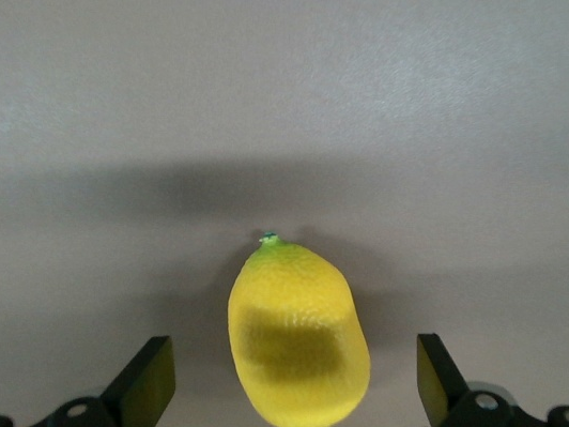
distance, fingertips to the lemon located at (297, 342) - 0.2in
